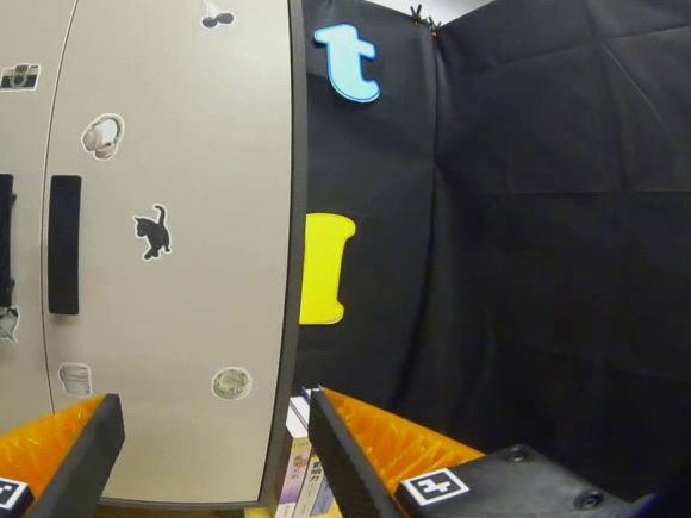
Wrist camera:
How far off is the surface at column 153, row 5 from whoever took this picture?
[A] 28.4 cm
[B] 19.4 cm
A

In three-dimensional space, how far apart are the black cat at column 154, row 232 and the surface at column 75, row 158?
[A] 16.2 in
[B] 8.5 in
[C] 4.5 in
C

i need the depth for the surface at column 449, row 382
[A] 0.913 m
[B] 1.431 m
A

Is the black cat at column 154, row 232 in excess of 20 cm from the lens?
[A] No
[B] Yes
B

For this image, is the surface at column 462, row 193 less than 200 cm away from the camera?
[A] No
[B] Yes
B

